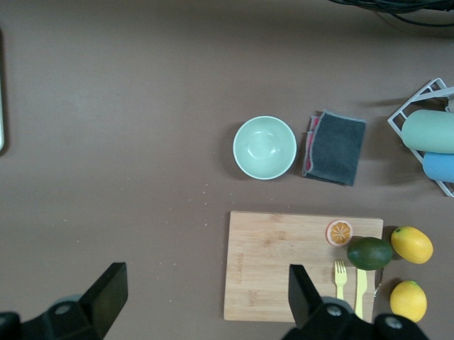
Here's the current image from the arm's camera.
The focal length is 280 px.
Report the distance the cutting board seen at (267, 242) lies ahead of the fingertips along the gripper's heading. Reply in plain English.
0.395 m or so.
Say whether the arm needs to shift left or right to align with the cutting board seen at (267, 242). Reply in plain English.
Right, judging by the image.
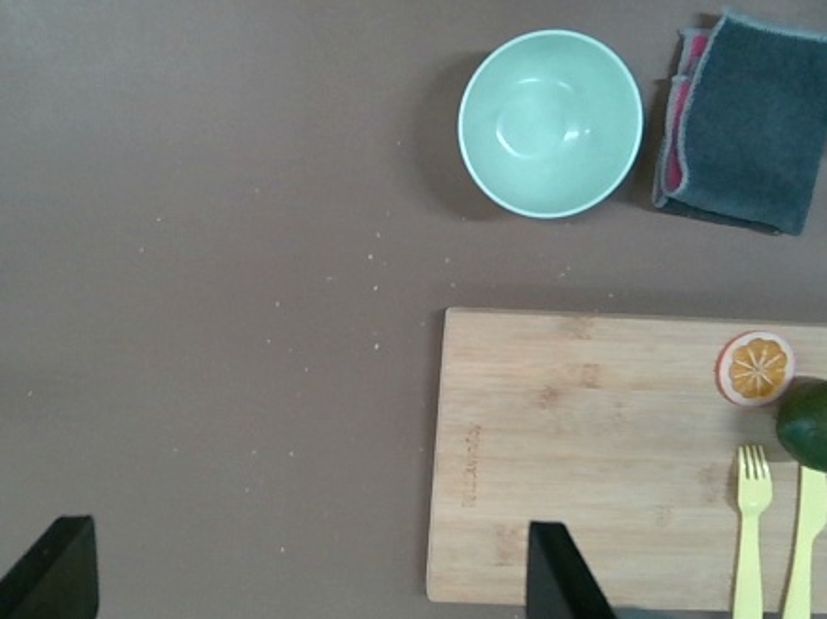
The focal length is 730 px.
Report the distance the cutting board seen at (591, 421) lies ahead of the fingertips along the gripper's heading. Reply in plain English.
0.374 m or so.
Say whether the arm needs to shift left or right to align with the cutting board seen at (591, 421). Reply in plain English.
Right, judging by the image.
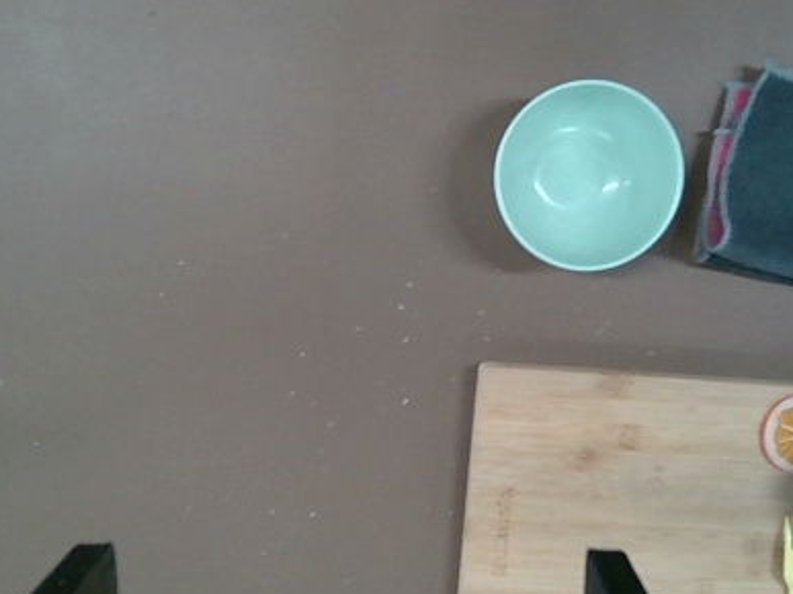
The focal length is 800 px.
Report the distance the cutting board seen at (644, 465) lies ahead of the fingertips along the gripper's heading. Reply in plain English.
0.386 m or so.
Say whether the arm needs to shift left or right to align with the cutting board seen at (644, 465). Reply in plain English.
Right, judging by the image.
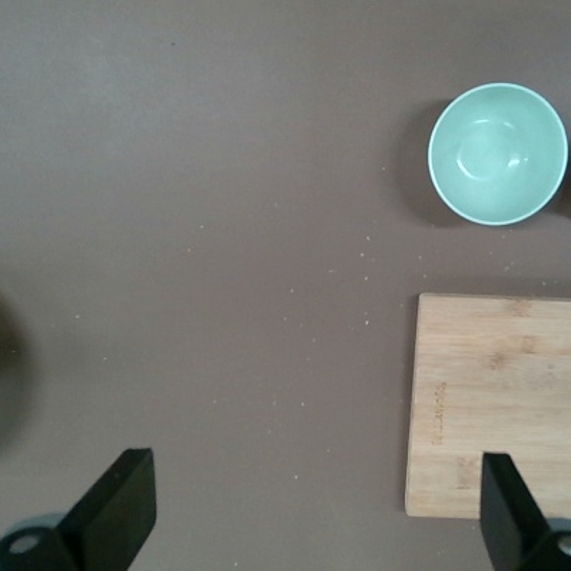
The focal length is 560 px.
Report the distance the cutting board seen at (530, 379) lies ahead of the fingertips along the gripper's heading. Reply in plain English.
0.374 m or so.
Say whether the arm needs to shift left or right to align with the cutting board seen at (530, 379). Reply in plain English.
Right, judging by the image.
